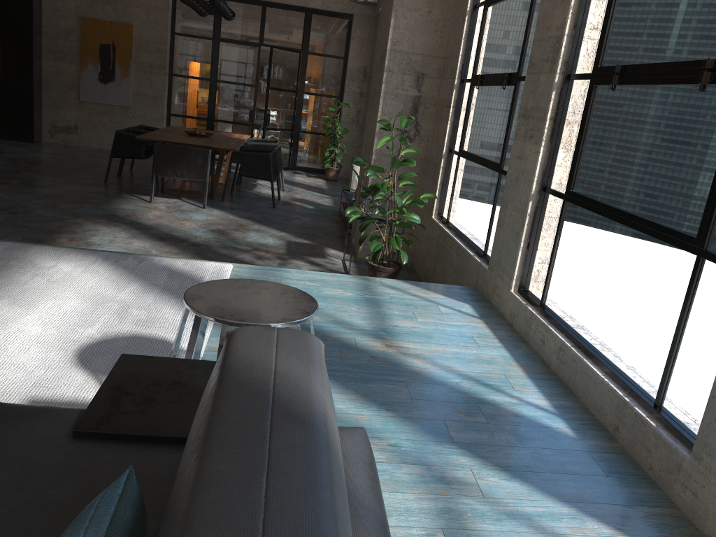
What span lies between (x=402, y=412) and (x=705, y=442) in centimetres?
105

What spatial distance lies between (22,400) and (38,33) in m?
11.1

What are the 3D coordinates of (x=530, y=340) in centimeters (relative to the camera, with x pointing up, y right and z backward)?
(-39, 95, -341)

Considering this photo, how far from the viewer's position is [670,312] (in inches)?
92.4

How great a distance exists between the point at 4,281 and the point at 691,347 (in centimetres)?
322

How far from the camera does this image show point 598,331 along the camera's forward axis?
2.85 meters

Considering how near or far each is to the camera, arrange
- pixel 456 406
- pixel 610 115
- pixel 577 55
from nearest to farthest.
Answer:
pixel 456 406
pixel 610 115
pixel 577 55

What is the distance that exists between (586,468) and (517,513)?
1.49 ft

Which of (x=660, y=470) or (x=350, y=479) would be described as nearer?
(x=350, y=479)

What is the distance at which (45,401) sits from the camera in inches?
86.2

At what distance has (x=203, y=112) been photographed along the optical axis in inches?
482

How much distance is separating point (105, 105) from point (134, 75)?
0.81 m

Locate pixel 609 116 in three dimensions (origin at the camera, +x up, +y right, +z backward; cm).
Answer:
(72, 120, -295)

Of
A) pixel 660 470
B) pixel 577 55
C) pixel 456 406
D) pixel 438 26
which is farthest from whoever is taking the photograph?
pixel 438 26

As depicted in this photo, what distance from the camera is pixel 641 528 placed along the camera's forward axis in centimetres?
195

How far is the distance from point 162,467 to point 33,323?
5.98 feet

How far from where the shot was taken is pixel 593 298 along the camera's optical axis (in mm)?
2920

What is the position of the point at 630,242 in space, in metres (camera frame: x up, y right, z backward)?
(0.11, 1.17, -2.66)

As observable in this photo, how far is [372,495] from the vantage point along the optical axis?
1331 millimetres

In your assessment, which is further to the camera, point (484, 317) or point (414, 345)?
point (484, 317)

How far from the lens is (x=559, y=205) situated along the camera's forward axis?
339 centimetres

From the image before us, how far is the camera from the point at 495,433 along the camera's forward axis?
94.8 inches

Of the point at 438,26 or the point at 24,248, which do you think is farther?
the point at 438,26
